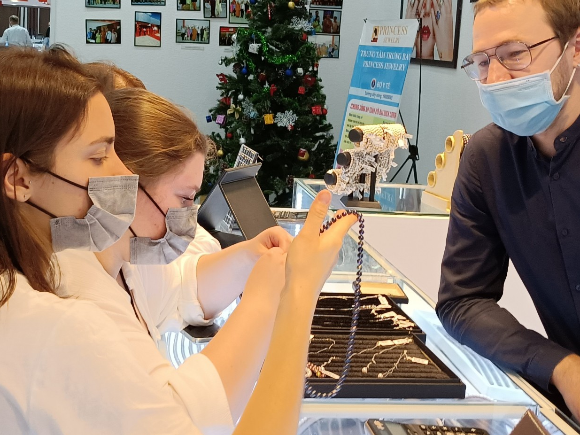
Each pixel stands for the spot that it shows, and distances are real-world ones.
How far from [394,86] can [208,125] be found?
2.08 m

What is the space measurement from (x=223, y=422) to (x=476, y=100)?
4.98 m

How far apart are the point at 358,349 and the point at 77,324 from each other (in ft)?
2.88

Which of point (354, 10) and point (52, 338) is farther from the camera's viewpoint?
point (354, 10)

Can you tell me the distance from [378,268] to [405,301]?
29 centimetres

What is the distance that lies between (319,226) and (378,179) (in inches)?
44.0

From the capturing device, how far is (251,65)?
6.89 meters

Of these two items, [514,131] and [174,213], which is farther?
[514,131]

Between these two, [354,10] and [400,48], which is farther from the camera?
[354,10]

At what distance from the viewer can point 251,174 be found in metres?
1.71

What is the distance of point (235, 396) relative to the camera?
3.82 feet

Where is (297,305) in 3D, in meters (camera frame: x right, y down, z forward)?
(0.01, 0.11, 1.04)

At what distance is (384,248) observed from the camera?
335cm

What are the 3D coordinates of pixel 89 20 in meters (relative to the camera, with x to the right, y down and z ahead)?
(-1.86, -1.82, 7.28)

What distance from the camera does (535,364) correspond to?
1.55 m

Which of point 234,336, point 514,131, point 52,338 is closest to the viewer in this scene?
point 52,338

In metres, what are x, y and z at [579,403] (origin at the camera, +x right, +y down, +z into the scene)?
(0.51, 0.32, 1.47)

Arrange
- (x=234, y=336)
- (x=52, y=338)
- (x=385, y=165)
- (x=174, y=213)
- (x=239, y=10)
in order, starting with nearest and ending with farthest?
(x=52, y=338)
(x=234, y=336)
(x=174, y=213)
(x=385, y=165)
(x=239, y=10)

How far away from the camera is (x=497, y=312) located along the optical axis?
5.46ft

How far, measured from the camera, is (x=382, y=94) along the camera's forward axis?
651 cm

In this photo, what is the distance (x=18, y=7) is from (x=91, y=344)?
7.10 meters

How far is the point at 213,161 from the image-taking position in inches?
282

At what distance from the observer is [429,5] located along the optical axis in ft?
21.6
